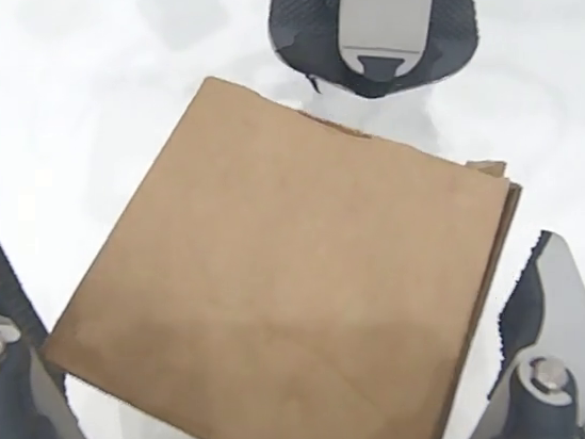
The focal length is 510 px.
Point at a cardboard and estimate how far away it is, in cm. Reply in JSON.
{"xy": [287, 291], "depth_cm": 10.5}
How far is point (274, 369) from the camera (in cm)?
9.8
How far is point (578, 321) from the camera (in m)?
0.10
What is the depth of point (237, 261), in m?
0.11
